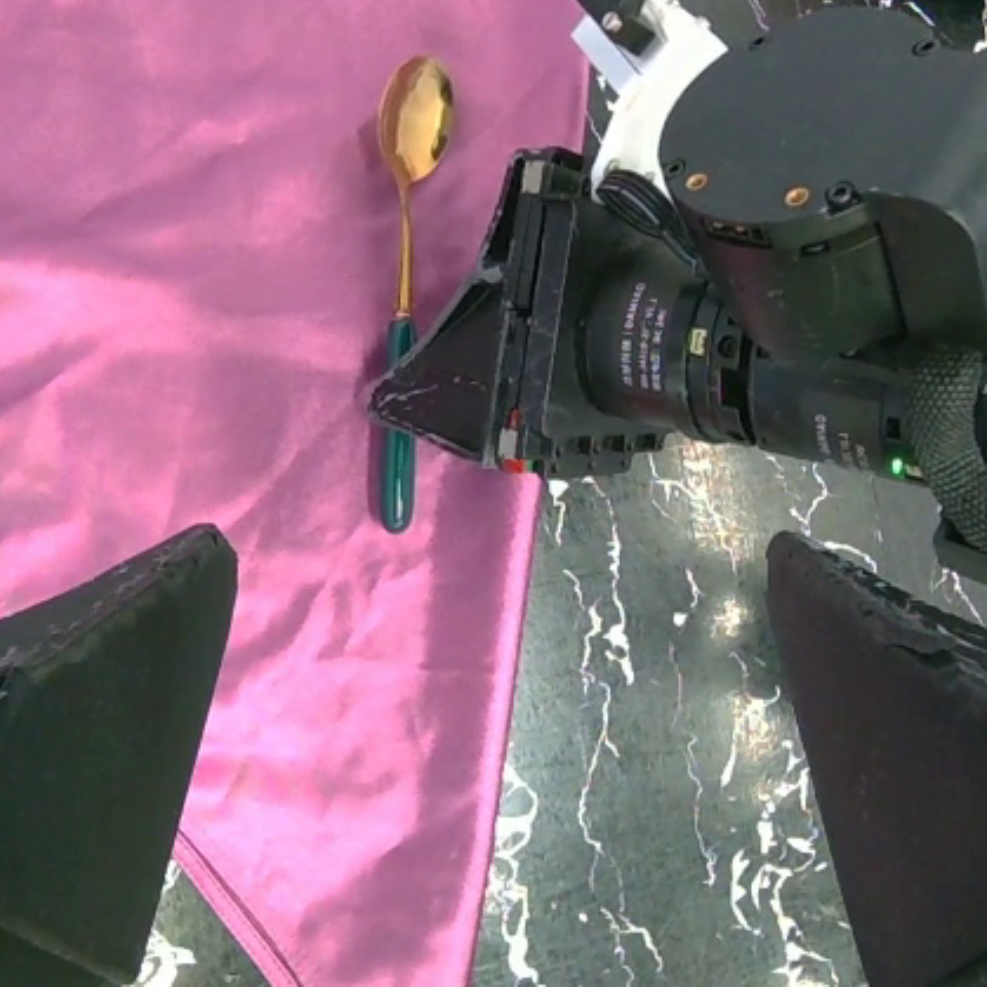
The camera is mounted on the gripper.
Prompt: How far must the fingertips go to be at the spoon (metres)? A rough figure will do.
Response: 0.26 meters

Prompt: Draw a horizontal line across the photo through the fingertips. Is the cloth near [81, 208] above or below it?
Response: Above

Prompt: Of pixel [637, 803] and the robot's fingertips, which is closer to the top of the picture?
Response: The robot's fingertips

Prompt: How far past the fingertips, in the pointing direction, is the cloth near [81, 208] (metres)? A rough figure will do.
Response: 0.19 meters

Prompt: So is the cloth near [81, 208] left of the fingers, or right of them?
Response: Left

